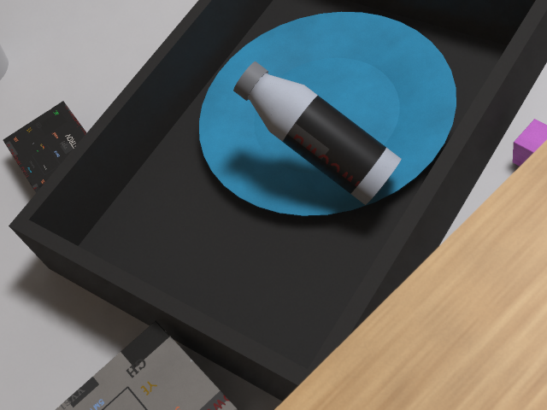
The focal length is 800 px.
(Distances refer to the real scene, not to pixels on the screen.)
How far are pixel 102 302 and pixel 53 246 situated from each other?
0.254 feet

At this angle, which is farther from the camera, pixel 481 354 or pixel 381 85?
pixel 381 85

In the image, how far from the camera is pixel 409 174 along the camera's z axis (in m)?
0.673

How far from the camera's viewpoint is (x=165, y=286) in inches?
26.92

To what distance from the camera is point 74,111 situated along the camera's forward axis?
2.711ft

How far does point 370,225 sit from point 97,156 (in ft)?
0.805

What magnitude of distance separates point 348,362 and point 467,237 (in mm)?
65

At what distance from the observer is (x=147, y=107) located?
73.8 cm

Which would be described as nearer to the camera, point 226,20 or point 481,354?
point 481,354

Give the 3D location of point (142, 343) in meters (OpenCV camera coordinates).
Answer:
(-0.098, 0.104, 0.600)

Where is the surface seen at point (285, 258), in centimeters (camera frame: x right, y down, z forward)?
(1.0, 4.5, 67.3)

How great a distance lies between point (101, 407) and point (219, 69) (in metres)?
0.371

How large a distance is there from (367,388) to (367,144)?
379 mm

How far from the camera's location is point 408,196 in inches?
26.76

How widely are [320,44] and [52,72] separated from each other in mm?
295

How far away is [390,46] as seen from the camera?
76.1 centimetres

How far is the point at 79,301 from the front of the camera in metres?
0.698

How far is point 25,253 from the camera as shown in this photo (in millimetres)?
740

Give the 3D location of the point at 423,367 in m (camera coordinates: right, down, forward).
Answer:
(0.051, 0.055, 0.272)

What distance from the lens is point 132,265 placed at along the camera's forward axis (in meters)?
0.703
